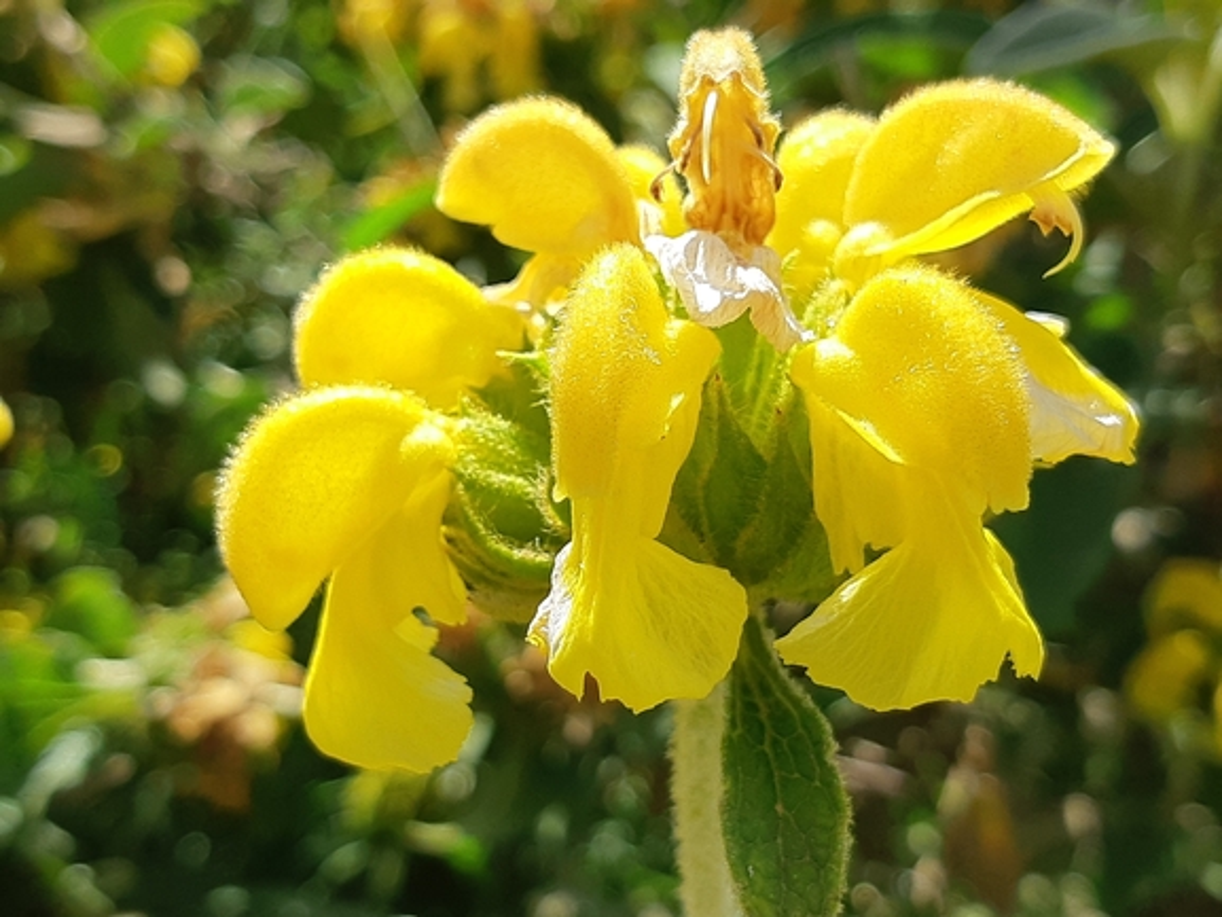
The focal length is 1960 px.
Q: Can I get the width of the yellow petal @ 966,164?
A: 10 millimetres
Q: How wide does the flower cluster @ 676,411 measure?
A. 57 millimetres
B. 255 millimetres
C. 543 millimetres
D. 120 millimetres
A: A
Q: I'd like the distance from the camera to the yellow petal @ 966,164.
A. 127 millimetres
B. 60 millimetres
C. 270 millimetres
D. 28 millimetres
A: A
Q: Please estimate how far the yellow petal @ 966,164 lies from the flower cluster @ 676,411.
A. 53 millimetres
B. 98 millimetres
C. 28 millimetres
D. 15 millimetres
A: C
